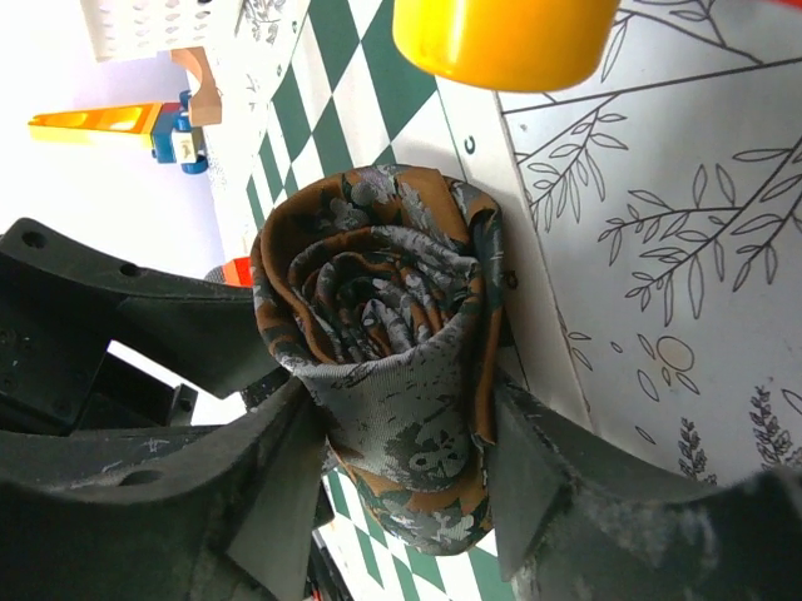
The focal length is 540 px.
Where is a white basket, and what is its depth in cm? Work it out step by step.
Pixel: (137, 28)
Opposite edges: (88, 30), (229, 30)
Size in pixels = 229 - 88 = 141 px
Real size ~ 7.8 cm
Depth = focal length * real size / size in pixels = 540 * 7.8 / 141 = 29.9 cm
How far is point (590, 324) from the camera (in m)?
0.122
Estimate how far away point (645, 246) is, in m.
0.103
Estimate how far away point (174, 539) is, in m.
0.053
